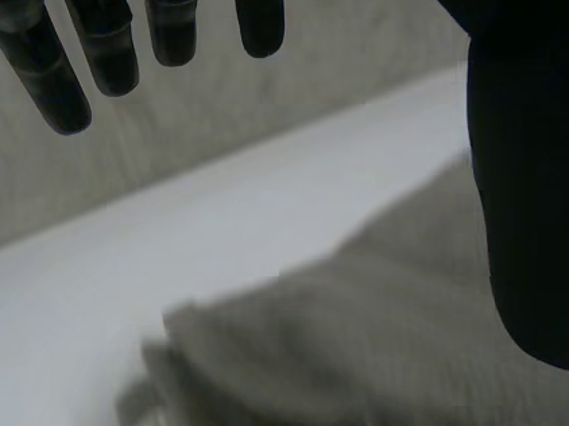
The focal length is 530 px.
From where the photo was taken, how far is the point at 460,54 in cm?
88.8

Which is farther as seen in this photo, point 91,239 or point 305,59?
point 305,59

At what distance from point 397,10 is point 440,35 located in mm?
95

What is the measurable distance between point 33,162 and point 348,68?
17.61 inches

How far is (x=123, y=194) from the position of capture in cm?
66.2

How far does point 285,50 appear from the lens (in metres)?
0.736

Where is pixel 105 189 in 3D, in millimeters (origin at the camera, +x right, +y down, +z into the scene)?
(-220, -28, 653)

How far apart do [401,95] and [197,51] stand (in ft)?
1.010

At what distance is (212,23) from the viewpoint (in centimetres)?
68.4

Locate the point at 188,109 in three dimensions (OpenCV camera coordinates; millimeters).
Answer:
(-123, -130, 686)

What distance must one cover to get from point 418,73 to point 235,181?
0.396m

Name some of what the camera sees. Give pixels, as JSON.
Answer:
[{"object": "towel", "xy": [387, 403]}]

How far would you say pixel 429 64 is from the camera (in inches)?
33.86

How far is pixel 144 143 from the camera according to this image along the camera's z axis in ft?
2.188

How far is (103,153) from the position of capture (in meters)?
0.645

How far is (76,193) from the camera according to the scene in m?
0.637
